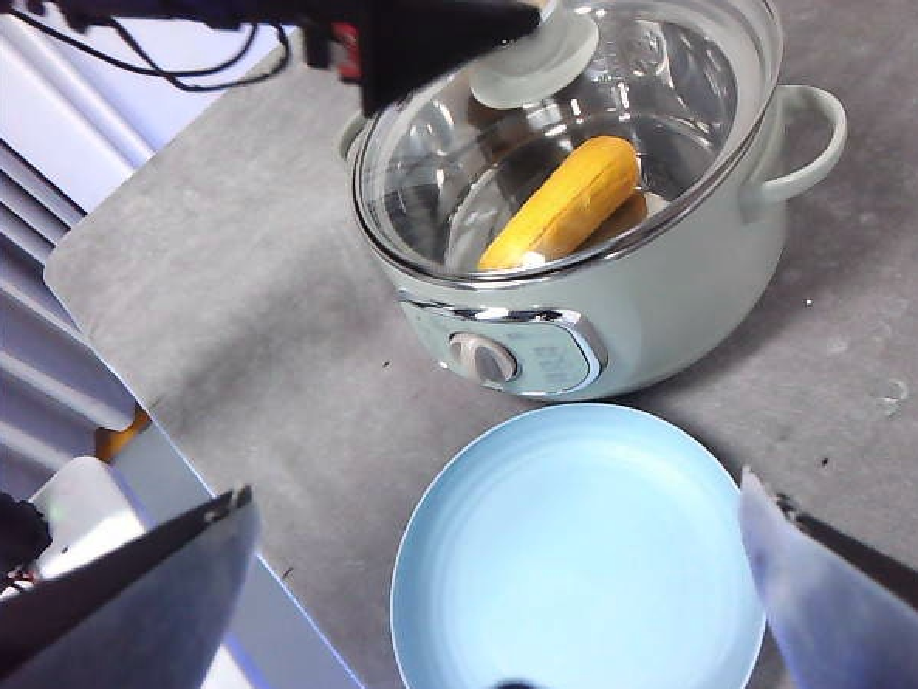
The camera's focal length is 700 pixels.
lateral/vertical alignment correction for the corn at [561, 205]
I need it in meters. right: 0.035, up: 0.013
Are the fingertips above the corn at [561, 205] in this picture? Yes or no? No.
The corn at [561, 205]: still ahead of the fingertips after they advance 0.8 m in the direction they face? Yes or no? No.
